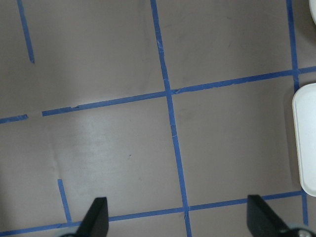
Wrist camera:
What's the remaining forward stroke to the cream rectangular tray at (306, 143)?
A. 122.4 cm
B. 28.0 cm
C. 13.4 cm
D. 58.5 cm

B

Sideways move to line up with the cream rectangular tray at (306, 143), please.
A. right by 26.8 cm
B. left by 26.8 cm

A

